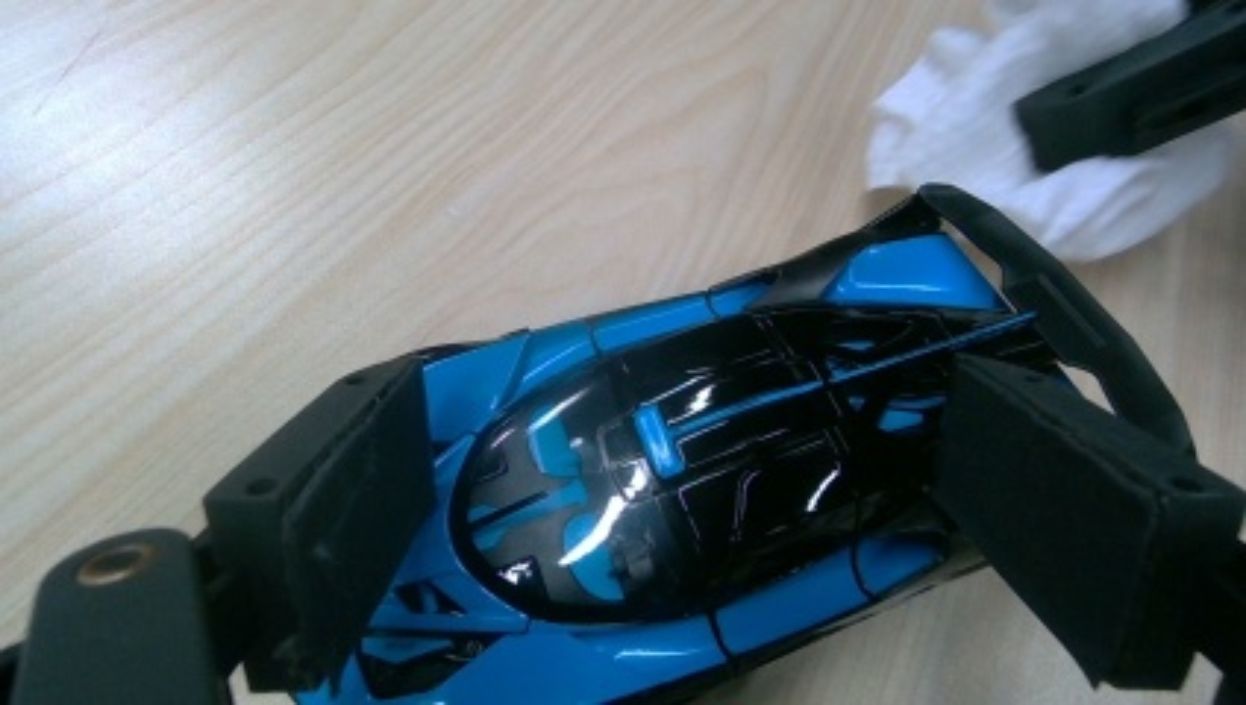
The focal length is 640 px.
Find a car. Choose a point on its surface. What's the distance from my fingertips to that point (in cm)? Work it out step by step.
Where the fingertips would meet: at (677, 395), depth ≈ 11.4 cm
Car: at (686, 515), depth ≈ 8.0 cm
Forward = object depth - fingertip depth = 8.0 - 11.4 = -3.4 cm
Right of the fingertips ≈ -0.2 cm
Down from the fingertips ≈ 1.3 cm
Distance = sqrt(forward^2 + right^2 + down^2) = sqrt((-3.4)^2 + (-0.2)^2 + 1.3^2) = 3.6 cm
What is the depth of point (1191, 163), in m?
0.15
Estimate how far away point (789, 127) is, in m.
0.19
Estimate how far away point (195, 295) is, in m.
0.14
